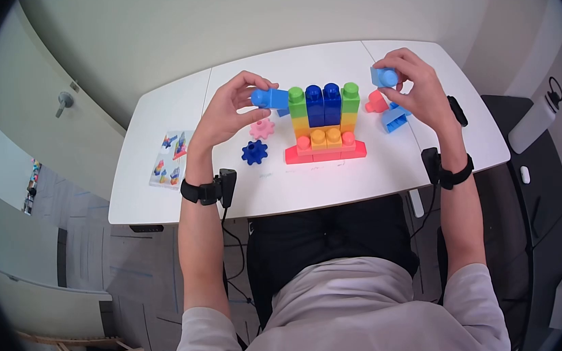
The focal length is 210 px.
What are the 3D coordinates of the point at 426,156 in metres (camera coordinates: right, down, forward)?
(0.268, -0.032, 0.319)

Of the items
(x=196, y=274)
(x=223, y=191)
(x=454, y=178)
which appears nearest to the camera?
(x=454, y=178)

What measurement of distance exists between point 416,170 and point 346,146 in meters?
0.190

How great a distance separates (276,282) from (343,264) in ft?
0.556

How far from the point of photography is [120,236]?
141.0 cm

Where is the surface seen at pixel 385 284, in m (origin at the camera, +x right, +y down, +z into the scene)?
(0.205, 0.219, 0.336)

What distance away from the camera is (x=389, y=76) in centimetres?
25.6

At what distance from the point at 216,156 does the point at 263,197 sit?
0.570ft

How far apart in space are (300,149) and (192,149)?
9.03 inches

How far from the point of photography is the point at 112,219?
0.554 m

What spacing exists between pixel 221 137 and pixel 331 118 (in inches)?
8.41

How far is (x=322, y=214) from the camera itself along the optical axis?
58.5cm

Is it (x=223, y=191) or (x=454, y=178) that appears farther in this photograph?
(x=223, y=191)

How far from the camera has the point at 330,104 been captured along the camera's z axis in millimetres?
359

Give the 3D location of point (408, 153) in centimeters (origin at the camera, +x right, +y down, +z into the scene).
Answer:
(31.3, -5.3, 44.6)

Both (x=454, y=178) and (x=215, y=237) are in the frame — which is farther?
(x=215, y=237)

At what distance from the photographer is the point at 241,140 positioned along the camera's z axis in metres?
0.544

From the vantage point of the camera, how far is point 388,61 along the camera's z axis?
0.805 ft

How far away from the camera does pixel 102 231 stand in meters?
1.443

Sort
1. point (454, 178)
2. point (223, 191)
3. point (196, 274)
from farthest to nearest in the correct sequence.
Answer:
point (223, 191), point (196, 274), point (454, 178)

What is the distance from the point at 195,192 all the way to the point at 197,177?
25 mm

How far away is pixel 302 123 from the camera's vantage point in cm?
41.2
